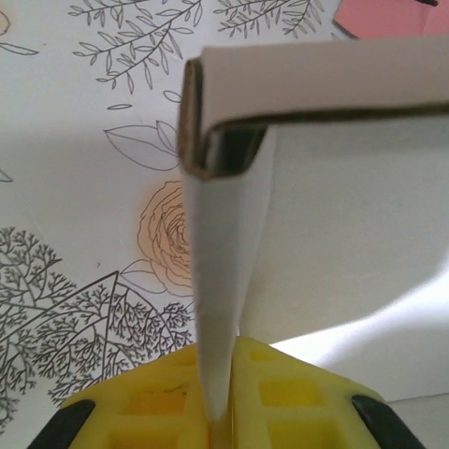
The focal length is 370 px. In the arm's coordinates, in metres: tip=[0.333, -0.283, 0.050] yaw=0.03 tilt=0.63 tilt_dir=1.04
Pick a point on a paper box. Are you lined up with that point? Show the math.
Paper box: at (363, 215)
Where the gripper would land if lowered straight down: (186, 331)
Gap right in the image: about 0.049 m
Gap up in the image: about 0.038 m
Image right, in the arm's axes = (cos(yaw), sin(yaw)) = (cos(0.03), sin(0.03)) = (1.000, 0.030)
Image up, in the arm's axes = (-sin(yaw), cos(yaw)) = (-0.030, 1.000)
Move = gap right * image right + gap up * image up = 0.049 * (1.000, 0.030) + 0.038 * (-0.030, 1.000) = (0.048, 0.039) m
Goal = tip + move = (0.333, -0.283) + (0.048, 0.039) = (0.381, -0.244) m
Length of the move = sqrt(0.048^2 + 0.039^2) = 0.062 m
Lined up (within 0.02 m)? 0.062 >= 0.02, so no
